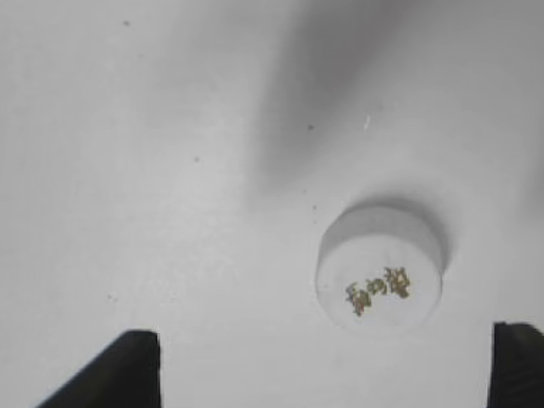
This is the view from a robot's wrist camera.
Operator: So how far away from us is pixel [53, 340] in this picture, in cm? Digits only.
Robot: 18.6
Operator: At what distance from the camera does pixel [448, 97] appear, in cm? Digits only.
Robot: 13.4
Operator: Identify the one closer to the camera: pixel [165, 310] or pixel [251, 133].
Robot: pixel [251, 133]
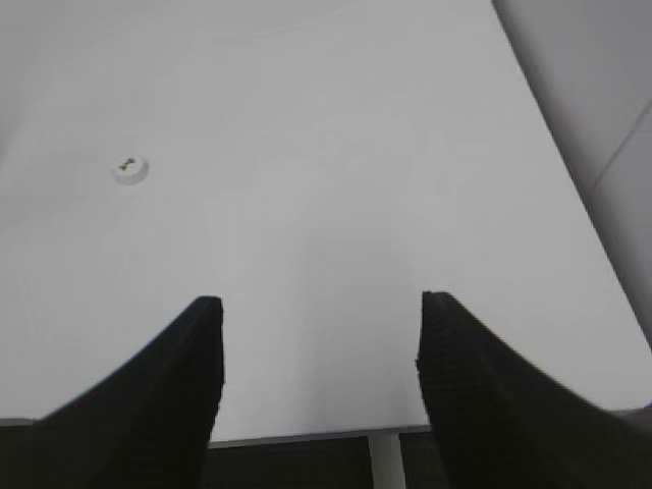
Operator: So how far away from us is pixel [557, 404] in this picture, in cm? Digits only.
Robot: 7.4
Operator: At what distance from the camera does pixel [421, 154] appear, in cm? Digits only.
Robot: 47.0
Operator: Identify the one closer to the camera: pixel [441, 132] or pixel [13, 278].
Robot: pixel [13, 278]
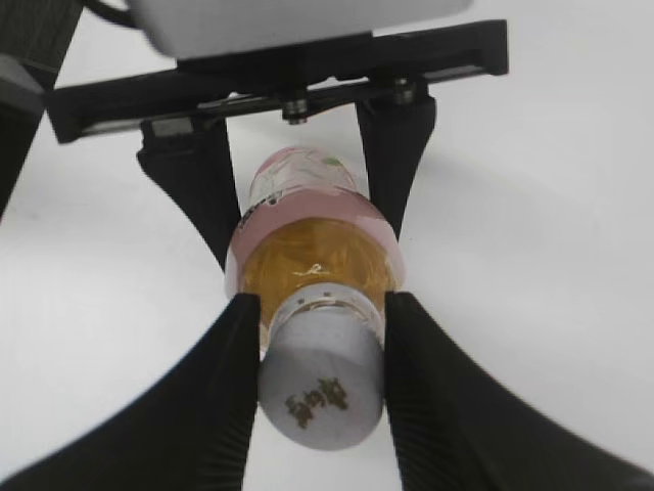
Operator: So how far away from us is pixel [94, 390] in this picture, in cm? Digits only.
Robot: 29.8
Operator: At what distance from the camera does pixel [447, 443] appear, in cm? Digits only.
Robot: 6.8
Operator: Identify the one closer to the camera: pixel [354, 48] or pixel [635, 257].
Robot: pixel [354, 48]
